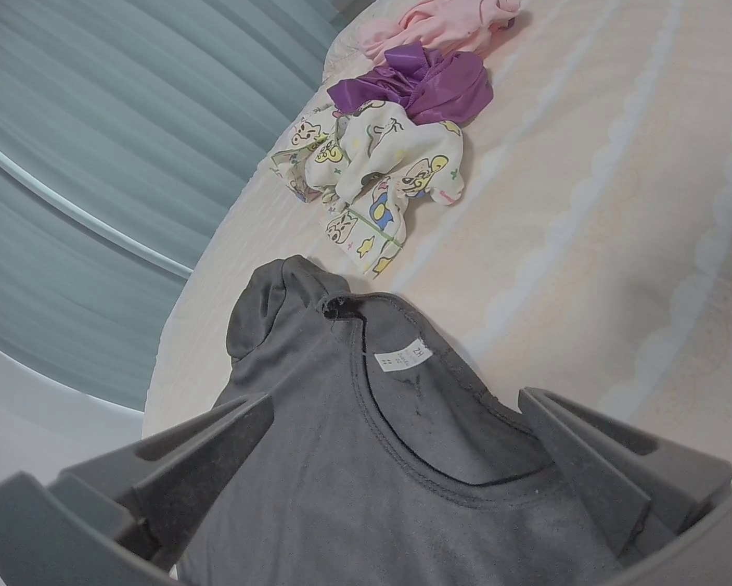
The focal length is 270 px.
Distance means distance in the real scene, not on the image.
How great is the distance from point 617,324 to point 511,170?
12.6 centimetres

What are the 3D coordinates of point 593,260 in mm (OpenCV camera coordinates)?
(117, -14, 110)

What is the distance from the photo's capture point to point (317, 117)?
29.9 centimetres

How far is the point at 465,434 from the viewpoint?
0.415 ft

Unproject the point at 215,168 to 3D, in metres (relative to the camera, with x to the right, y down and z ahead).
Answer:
(-0.821, -0.641, 1.248)

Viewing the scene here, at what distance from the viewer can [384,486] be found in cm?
14.8

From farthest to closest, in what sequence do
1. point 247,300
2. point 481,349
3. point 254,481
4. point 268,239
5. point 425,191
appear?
point 268,239
point 247,300
point 254,481
point 425,191
point 481,349

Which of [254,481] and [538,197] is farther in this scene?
[254,481]

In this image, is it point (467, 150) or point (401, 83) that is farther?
point (401, 83)

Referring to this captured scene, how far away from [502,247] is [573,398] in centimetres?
9.5

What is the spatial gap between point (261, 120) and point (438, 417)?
1550 millimetres

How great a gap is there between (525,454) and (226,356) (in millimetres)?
428

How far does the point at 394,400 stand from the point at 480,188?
0.16 meters

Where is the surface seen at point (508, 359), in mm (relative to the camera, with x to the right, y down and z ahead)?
(74, 36, 129)

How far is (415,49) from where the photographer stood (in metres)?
0.20

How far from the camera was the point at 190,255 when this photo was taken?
1.46 metres

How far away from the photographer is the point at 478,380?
0.433 ft

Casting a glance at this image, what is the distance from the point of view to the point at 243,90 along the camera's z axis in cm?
107.4

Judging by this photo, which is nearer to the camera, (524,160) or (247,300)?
(524,160)

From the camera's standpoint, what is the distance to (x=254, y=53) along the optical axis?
987mm

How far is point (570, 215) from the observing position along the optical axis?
125 millimetres

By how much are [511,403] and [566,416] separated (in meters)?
0.06

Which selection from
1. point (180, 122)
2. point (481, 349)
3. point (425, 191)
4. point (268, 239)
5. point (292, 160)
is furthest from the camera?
point (180, 122)
